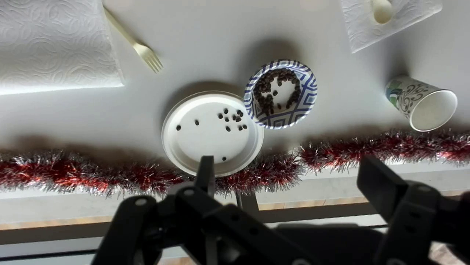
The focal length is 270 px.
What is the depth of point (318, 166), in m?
0.647
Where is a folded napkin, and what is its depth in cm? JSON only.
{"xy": [55, 44], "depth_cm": 47.0}
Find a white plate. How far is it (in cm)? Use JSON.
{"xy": [202, 141], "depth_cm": 61.6}
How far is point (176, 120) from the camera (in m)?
0.571
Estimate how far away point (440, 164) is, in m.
0.742
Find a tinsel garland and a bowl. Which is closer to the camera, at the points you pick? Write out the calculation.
Tinsel garland: at (341, 152), depth: about 64.9 cm
Bowl: at (307, 90), depth: about 55.5 cm
Compare the depths: 55.5 < 64.9
Answer: bowl
